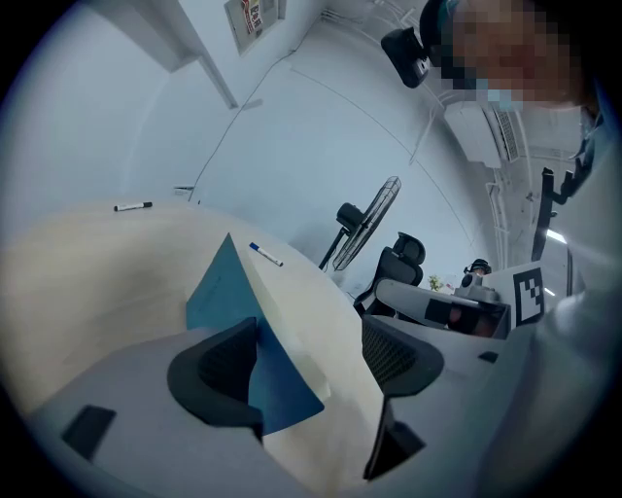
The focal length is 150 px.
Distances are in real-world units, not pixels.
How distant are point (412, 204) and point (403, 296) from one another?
2156 mm

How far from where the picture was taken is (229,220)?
0.657 m

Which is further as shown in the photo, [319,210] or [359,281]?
[359,281]

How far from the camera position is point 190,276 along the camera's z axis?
0.834 feet

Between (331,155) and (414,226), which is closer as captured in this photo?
(331,155)

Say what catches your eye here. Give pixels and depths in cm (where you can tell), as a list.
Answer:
- pages (282, 325)
- office chair (398, 257): 107.6 cm
- blue cover (224, 291)

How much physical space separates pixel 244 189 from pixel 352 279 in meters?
1.690

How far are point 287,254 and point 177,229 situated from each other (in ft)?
1.421

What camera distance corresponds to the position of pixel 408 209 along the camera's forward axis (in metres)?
1.768

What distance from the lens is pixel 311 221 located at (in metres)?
1.556

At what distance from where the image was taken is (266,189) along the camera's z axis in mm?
1323

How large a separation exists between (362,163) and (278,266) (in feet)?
4.931

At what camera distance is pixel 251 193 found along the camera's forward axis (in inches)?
51.08

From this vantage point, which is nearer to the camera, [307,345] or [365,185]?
[307,345]

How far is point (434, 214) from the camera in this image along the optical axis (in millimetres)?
1879

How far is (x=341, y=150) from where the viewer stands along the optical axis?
134.9cm

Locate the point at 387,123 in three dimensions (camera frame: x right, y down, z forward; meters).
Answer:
(0.861, -1.451, 1.310)

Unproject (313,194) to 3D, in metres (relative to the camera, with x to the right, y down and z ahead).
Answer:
(-0.004, -0.539, 1.454)
